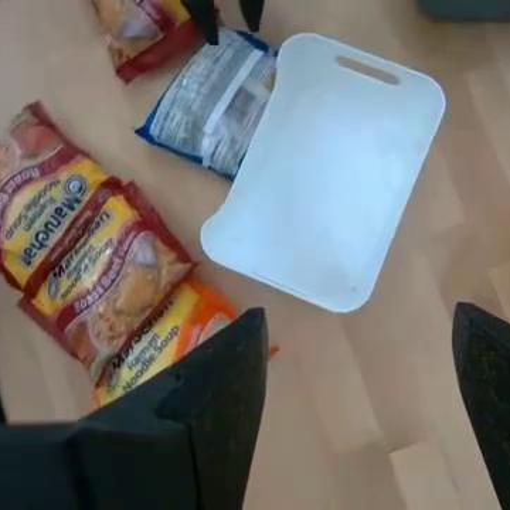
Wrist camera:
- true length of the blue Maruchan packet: 13 centimeters
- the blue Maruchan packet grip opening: 8 centimeters
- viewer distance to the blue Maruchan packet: 40 centimeters
